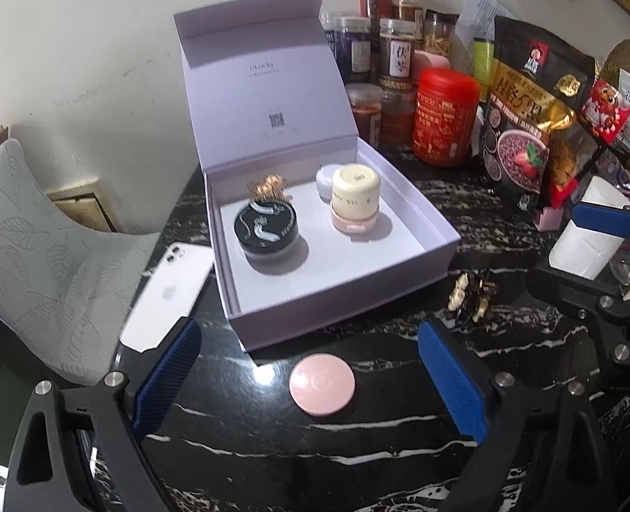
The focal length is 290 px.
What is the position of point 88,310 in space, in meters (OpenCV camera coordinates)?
(-0.591, 0.155, 0.567)

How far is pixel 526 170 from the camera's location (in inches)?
11.80

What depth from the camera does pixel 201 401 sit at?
213 mm

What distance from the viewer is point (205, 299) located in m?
0.283

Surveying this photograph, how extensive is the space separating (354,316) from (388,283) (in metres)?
0.046

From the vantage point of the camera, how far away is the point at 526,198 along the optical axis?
1.061 ft

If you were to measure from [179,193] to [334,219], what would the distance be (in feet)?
1.838

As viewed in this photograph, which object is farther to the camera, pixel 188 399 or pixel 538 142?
pixel 538 142

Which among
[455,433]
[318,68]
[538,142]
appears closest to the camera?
[455,433]

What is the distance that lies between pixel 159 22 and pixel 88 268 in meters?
0.670

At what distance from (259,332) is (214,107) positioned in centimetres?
29.3

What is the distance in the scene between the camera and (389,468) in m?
0.172

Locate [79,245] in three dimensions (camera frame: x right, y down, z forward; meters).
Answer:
(-0.697, -0.018, 0.632)

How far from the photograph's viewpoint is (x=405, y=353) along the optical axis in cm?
23.7

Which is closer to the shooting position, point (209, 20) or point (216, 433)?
point (216, 433)

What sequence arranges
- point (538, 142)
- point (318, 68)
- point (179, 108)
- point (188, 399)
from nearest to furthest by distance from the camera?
point (188, 399) < point (538, 142) < point (318, 68) < point (179, 108)

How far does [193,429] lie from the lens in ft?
0.641

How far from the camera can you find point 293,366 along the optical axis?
23.6 centimetres

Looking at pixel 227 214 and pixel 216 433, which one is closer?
pixel 216 433

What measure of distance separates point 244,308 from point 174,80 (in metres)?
0.527

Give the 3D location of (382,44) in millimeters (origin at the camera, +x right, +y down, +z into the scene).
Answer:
(108, -329, 349)

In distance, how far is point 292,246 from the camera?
0.295m

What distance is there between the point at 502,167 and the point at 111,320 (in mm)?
861
